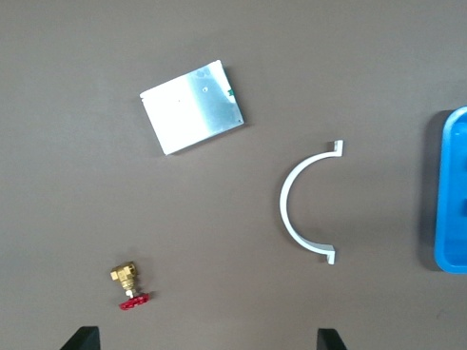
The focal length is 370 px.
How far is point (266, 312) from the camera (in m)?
0.646
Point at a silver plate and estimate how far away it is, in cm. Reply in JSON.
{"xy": [193, 107], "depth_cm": 55.2}
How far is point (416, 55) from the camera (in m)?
0.565
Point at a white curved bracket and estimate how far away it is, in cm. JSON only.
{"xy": [321, 248], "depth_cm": 60.1}
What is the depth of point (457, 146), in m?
0.584
